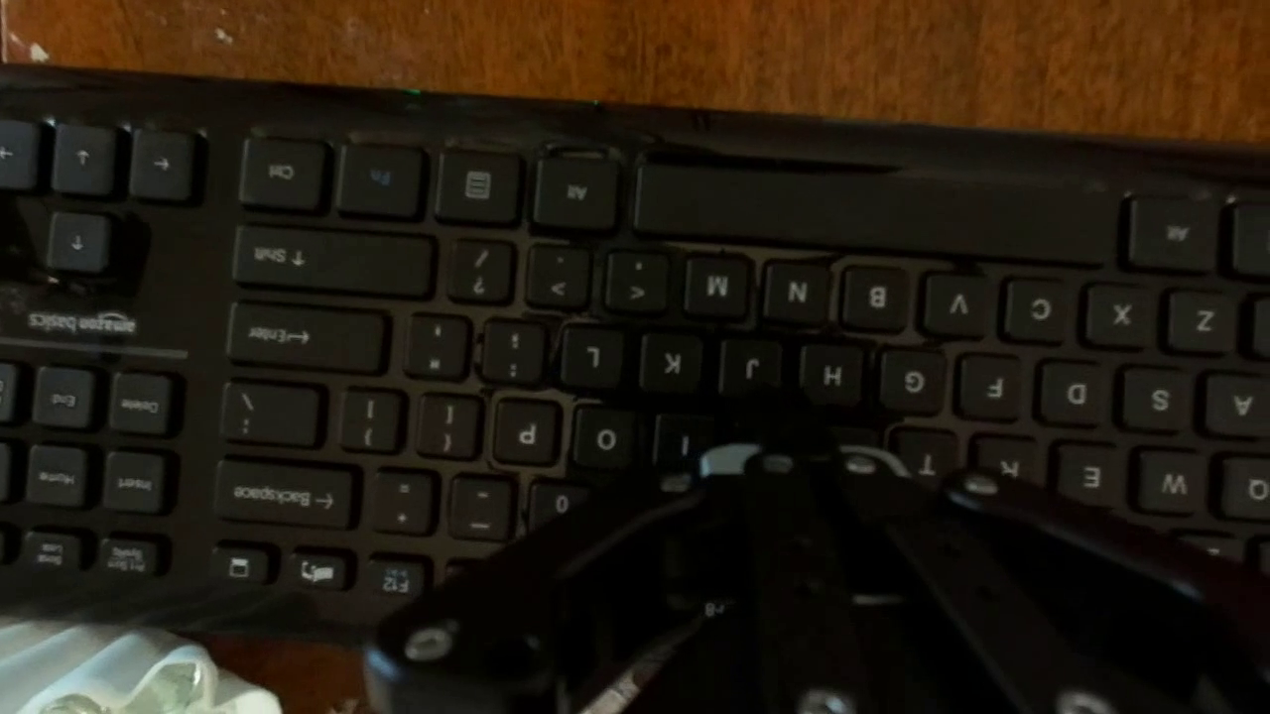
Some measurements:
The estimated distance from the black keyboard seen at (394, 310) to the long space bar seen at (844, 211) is 0.111 metres.
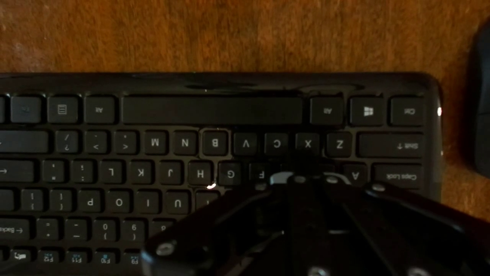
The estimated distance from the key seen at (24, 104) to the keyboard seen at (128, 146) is 0.071 metres.
